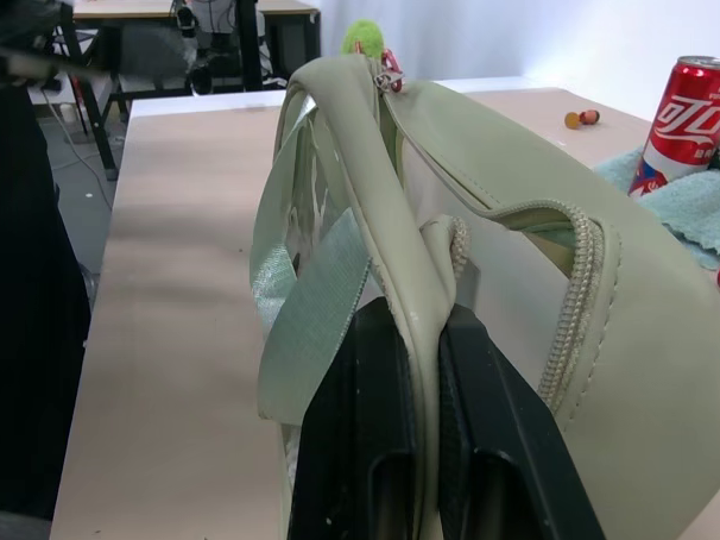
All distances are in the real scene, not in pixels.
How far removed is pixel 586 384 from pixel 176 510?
0.192 m

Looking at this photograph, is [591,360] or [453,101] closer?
[591,360]

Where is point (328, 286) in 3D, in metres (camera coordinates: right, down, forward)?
(-0.008, 0.004, 0.129)

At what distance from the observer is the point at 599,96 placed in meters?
0.791

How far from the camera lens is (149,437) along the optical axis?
235 mm

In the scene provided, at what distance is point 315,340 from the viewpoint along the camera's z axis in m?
0.137

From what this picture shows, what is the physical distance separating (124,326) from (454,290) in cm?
27.8

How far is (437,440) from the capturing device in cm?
6.8

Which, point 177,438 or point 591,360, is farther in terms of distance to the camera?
point 177,438

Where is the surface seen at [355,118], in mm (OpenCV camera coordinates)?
(-1, -39, 120)

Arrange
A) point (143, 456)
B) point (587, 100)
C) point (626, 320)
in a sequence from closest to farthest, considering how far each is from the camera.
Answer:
1. point (626, 320)
2. point (143, 456)
3. point (587, 100)

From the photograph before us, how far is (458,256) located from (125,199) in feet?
1.470

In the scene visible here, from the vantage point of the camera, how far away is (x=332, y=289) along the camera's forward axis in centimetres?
12.6

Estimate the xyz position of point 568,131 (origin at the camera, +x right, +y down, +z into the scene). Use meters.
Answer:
(0.302, -0.200, 0.669)

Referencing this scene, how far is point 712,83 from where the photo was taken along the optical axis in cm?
37.4

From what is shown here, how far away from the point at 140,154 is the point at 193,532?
478 mm

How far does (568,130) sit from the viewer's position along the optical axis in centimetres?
67.4

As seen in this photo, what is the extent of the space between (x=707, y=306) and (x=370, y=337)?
6.4cm

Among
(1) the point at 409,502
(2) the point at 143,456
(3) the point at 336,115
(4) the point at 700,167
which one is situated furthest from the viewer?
(4) the point at 700,167

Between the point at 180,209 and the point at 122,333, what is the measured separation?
17.4 centimetres

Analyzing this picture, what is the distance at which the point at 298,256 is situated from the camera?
0.698 feet

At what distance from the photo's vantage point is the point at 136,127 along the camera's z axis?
2.115 ft
